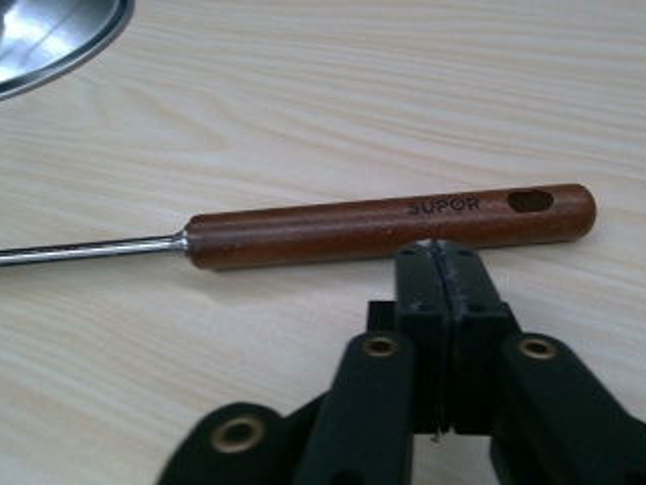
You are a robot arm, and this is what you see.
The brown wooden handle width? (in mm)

16mm

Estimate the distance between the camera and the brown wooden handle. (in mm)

131mm

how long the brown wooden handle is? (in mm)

122mm

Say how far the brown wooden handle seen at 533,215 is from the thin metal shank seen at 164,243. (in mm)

113mm

